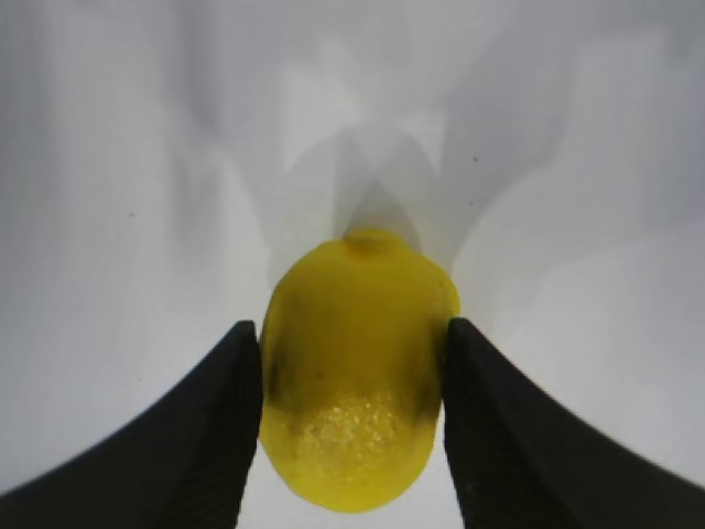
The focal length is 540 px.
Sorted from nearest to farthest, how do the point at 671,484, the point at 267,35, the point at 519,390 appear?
1. the point at 671,484
2. the point at 519,390
3. the point at 267,35

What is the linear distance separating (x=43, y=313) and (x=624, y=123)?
17.3 cm

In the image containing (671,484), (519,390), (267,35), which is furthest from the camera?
(267,35)

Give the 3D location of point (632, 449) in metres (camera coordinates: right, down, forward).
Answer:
(0.082, 0.060, 0.160)

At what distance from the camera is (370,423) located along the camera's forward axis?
0.362ft

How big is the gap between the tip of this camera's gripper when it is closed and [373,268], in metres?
0.021

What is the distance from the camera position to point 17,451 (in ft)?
0.621

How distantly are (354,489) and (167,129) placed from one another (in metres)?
0.102

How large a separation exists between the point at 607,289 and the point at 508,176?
0.041 meters

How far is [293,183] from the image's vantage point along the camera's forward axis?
14.6cm

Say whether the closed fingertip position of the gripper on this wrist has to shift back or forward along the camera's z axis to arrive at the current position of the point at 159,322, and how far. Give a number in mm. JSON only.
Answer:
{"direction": "forward", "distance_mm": 45}

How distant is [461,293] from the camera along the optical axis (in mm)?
150

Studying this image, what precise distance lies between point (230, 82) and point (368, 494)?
0.341 ft

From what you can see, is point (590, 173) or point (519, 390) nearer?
point (519, 390)

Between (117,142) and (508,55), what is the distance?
4.13 inches

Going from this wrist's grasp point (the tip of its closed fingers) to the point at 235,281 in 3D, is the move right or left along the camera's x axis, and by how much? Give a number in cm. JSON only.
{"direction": "left", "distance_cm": 3.4}

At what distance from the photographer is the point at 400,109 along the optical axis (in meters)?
0.137

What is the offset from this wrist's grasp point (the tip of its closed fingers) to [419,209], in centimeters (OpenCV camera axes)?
(1.8, -3.5, 2.3)

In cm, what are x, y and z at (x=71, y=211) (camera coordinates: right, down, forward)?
(-8.2, -1.0, 15.7)

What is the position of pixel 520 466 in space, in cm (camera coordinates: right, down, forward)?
(2.2, 3.0, 7.3)

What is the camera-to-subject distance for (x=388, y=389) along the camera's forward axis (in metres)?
0.111

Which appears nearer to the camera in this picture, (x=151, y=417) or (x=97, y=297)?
(x=151, y=417)

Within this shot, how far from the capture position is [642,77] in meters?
0.127

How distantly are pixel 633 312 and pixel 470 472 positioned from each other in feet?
0.248

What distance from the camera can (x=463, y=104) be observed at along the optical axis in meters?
0.134

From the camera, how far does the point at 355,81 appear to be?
0.136 metres
